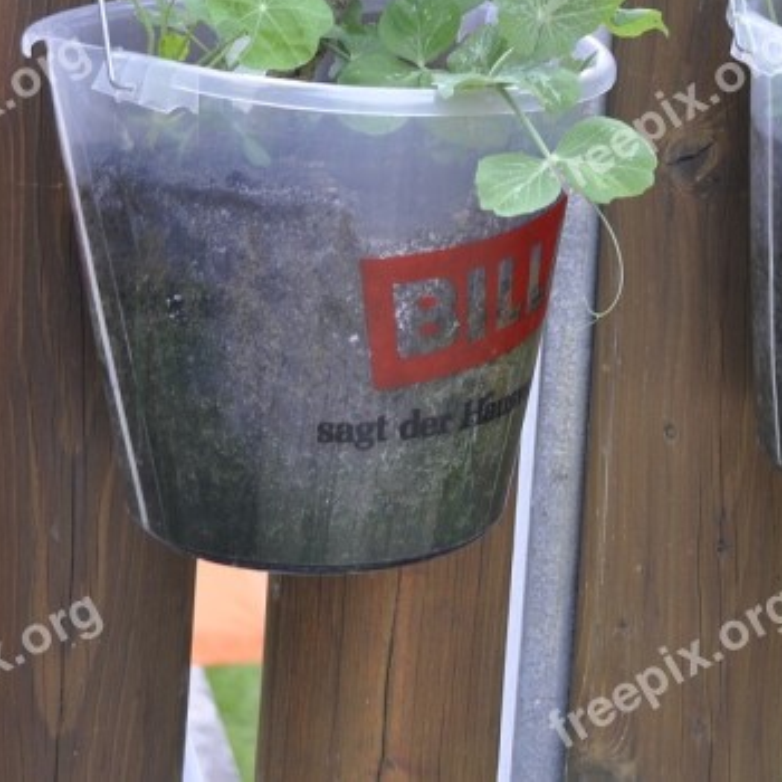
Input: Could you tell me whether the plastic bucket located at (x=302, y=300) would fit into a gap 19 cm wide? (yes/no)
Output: no
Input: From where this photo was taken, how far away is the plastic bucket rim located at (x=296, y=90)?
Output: 152.8 cm
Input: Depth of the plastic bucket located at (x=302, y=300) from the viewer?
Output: 156.3 cm
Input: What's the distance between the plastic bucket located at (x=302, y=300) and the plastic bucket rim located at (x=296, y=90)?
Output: 10.9 cm
